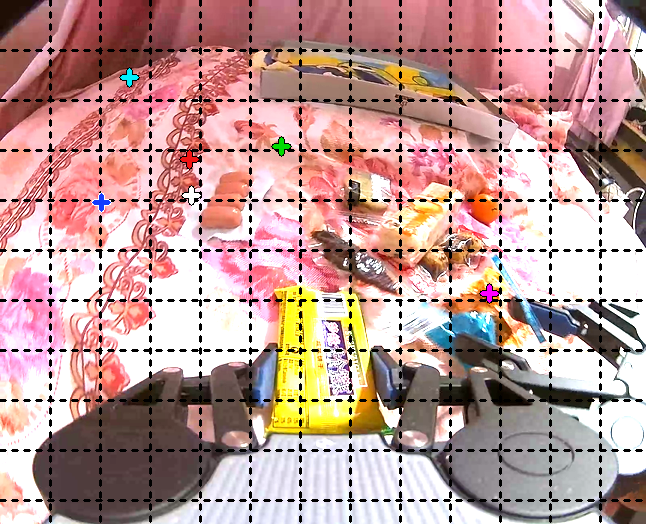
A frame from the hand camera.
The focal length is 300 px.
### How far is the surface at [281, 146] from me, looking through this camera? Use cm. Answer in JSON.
{"estimate_cm": 27.9}

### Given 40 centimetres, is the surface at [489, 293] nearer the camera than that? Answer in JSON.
{"estimate": true}

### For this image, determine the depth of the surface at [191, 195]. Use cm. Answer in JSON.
{"estimate_cm": 23.7}

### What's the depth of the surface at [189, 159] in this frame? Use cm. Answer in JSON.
{"estimate_cm": 24.9}

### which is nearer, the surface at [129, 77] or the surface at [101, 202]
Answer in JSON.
{"estimate": "surface at [101, 202]"}

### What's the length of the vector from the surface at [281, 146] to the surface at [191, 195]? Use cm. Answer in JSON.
{"estimate_cm": 10.4}

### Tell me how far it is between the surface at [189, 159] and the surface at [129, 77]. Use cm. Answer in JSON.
{"estimate_cm": 33.1}

